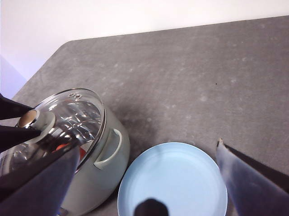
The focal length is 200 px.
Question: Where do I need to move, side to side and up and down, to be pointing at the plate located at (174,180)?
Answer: Just 5.1 centimetres right and 20.7 centimetres down.

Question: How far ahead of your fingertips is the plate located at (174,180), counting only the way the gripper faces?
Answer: Around 20.5 centimetres forward.

